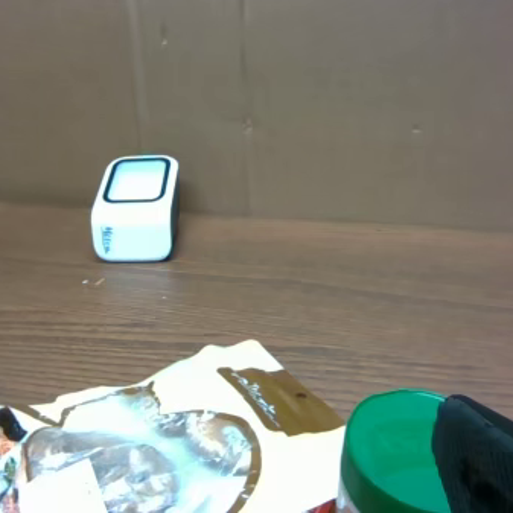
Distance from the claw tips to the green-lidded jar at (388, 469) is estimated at 14 centimeters.
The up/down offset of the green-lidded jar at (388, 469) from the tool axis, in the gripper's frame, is 10 centimeters down.
